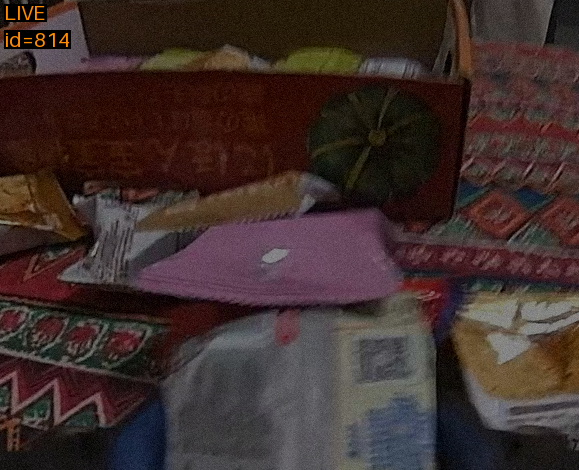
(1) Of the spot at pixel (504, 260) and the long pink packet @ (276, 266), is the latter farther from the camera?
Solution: No
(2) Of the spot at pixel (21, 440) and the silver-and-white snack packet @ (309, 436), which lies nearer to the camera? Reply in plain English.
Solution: The spot at pixel (21, 440) and the silver-and-white snack packet @ (309, 436) differ in depth, and the closer of them is the silver-and-white snack packet @ (309, 436).
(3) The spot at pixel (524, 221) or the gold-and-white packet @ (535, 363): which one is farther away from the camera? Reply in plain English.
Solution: Of the spot at pixel (524, 221) and the gold-and-white packet @ (535, 363), the one farther from the camera is the spot at pixel (524, 221).
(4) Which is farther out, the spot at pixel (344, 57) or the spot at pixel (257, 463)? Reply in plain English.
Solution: Comparing how far the spot at pixel (344, 57) and the spot at pixel (257, 463) are from the camera, the farther is the spot at pixel (344, 57).
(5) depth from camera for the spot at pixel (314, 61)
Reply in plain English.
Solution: Judging by eye, the spot at pixel (314, 61) is 376mm from the camera.
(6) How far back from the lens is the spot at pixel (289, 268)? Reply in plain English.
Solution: The range from the camera to the spot at pixel (289, 268) is 170mm.
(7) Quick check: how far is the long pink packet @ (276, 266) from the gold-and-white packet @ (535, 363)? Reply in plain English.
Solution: Straight-line distance, the long pink packet @ (276, 266) to the gold-and-white packet @ (535, 363): 83mm.
